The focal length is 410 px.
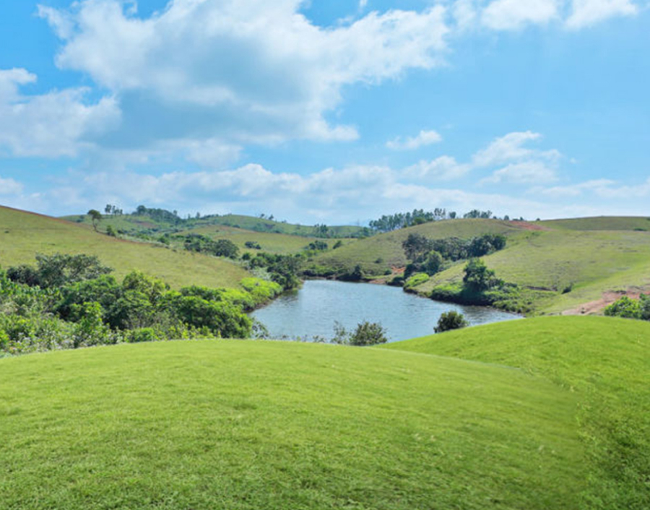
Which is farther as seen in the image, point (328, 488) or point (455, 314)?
point (455, 314)

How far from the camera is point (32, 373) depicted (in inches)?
468

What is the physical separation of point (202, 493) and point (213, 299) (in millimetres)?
44915

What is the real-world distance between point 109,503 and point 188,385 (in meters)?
4.72

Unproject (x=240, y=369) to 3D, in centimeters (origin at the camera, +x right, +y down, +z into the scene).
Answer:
(-263, 355, 1266)

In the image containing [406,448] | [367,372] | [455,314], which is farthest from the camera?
[455,314]

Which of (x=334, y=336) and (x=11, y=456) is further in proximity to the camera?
(x=334, y=336)

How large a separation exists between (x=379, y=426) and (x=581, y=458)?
4849 millimetres

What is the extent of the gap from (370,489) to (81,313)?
42.5 m

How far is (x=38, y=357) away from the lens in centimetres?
1443

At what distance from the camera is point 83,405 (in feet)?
30.3

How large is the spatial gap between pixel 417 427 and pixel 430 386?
142 inches

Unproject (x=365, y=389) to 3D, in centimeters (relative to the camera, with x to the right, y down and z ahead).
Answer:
(119, 390, 1188)

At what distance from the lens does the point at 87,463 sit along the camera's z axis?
22.9 feet

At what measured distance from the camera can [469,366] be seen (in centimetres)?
1727

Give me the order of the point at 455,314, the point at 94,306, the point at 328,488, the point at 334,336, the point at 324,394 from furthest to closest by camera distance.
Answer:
the point at 334,336, the point at 455,314, the point at 94,306, the point at 324,394, the point at 328,488

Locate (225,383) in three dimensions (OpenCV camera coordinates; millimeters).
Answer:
(-2690, 3492, 11047)

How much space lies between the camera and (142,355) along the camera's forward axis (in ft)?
47.9

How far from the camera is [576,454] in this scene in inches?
378

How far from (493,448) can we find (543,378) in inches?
356

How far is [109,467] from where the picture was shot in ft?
22.6

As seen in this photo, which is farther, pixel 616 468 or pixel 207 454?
pixel 616 468

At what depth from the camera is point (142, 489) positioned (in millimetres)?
6398
